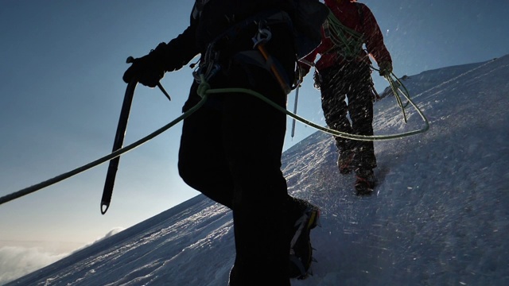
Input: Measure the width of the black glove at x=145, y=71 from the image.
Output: 0.4ft
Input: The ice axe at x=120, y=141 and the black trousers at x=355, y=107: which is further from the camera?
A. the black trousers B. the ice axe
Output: A
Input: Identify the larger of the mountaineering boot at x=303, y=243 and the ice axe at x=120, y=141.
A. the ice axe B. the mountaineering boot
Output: A
